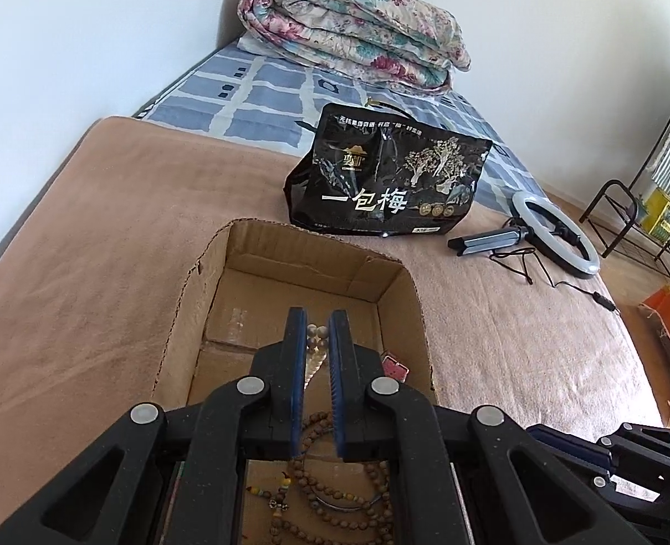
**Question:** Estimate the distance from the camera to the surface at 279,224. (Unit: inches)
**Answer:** approx. 11.0in

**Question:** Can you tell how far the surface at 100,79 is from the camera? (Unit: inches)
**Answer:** approx. 12.8in

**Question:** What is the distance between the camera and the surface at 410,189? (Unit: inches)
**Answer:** approx. 15.3in

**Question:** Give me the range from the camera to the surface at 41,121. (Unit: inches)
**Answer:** approx. 9.5in

